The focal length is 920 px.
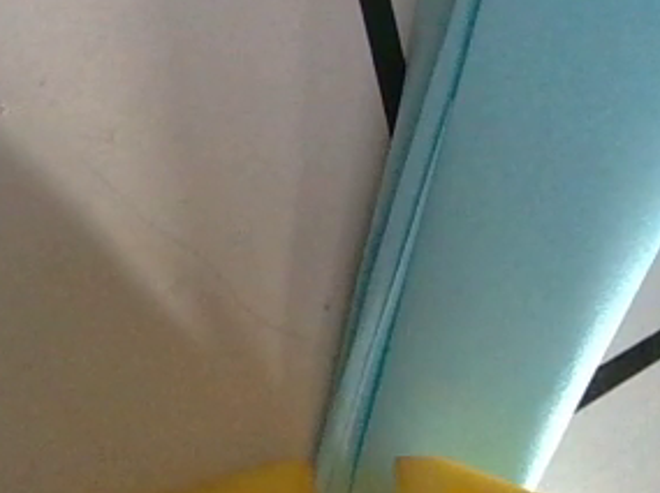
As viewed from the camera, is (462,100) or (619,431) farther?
(619,431)

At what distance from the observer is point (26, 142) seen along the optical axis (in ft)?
0.255

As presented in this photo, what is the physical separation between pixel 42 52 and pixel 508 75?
4.5cm

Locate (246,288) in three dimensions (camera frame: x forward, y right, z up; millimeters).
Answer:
(91, -8, -4)

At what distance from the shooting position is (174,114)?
0.084 metres

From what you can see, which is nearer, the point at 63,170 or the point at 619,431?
the point at 63,170

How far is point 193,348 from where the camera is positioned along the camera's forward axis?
88mm

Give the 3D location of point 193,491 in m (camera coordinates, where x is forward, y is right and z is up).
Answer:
(0.086, -0.012, -0.022)

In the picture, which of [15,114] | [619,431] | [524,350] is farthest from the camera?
[619,431]

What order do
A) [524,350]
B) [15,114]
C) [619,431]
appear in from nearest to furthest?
[15,114], [524,350], [619,431]

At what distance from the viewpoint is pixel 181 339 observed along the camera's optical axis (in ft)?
0.288

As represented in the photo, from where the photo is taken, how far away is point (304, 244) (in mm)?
93

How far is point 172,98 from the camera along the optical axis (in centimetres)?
8.4

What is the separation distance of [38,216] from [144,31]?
0.062 feet

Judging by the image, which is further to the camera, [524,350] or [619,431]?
[619,431]

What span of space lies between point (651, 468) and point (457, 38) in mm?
68

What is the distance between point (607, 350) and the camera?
119 millimetres

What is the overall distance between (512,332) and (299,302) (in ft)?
0.074

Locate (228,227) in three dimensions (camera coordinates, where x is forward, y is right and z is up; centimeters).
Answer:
(8.9, -1.0, 0.2)

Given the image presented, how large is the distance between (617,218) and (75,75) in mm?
58

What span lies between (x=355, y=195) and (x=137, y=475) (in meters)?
0.035

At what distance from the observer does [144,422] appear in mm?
87

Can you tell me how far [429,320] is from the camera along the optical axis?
9.4 cm
